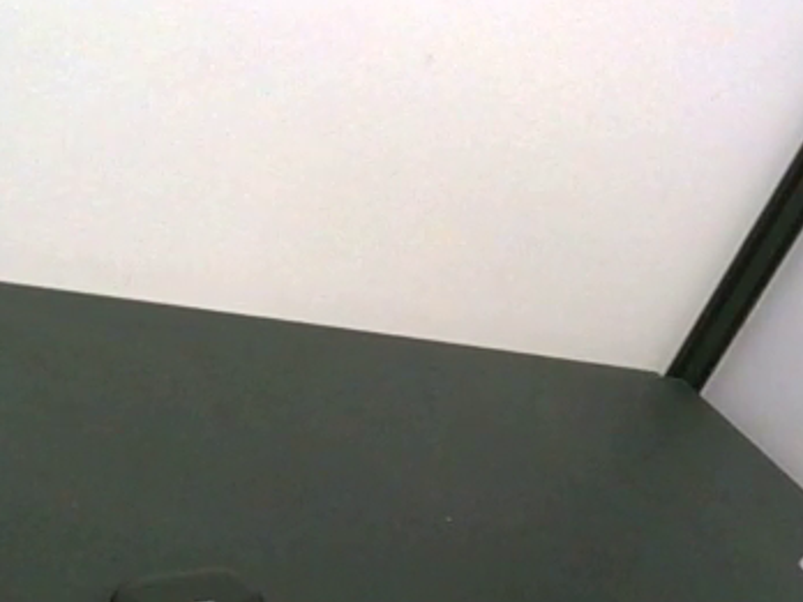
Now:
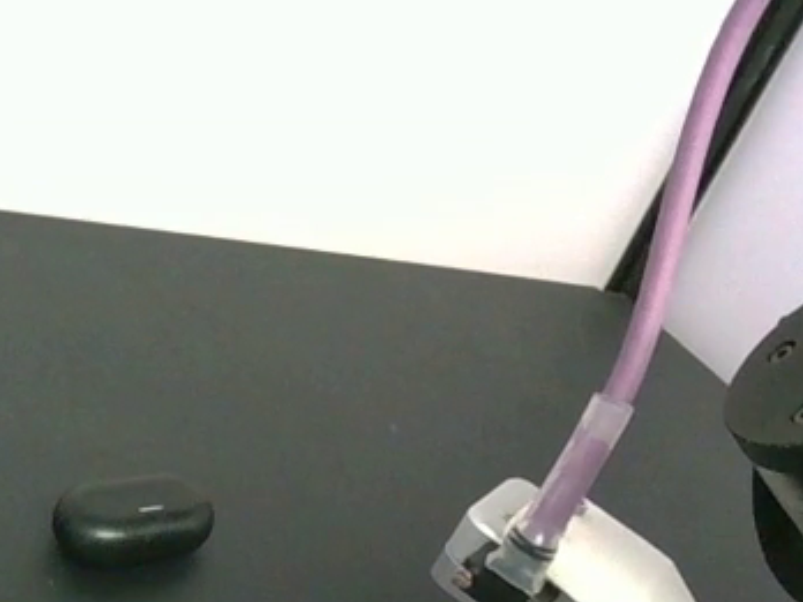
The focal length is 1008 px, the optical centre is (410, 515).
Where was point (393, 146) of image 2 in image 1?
[457, 237]
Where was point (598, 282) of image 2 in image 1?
[659, 367]
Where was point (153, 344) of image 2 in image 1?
[214, 431]
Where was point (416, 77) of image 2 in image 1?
[482, 172]
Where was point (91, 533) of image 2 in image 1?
out of view
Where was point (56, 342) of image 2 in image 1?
[121, 428]
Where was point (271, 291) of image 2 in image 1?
[331, 378]
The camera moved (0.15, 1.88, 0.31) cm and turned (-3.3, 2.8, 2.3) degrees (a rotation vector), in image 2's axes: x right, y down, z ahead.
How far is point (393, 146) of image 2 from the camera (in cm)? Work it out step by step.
In image 1: (457, 237)
Lens distortion: small
With the camera's turn undone = (457, 237) rotated by (3.3, -2.8, -2.3) degrees = (396, 173)
Disparity in y = 173 - 146 = 27 px
Pixels from centre = 173 - 515 = -342 px
Depth = (focal length * move down - pixels from centre * move ahead) / disparity = (1008 * 1.88 - (-342) * 0.31) / 27 = (1895.04 - (-106.02)) / 27 = 2001.06 / 27 = 74.1 cm
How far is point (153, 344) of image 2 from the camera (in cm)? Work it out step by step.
In image 1: (214, 431)
Lens distortion: small
With the camera's turn undone = (214, 431) rotated by (3.3, -2.8, -2.3) degrees = (156, 380)
Disparity in y = 380 - 344 = 36 px
Pixels from centre = 380 - 515 = -135 px
Depth = (focal length * move down - pixels from centre * move ahead) / disparity = (1008 * 1.88 - (-135) * 0.31) / 36 = (1895.04 - (-41.85)) / 36 = 1936.89 / 36 = 53.8 cm
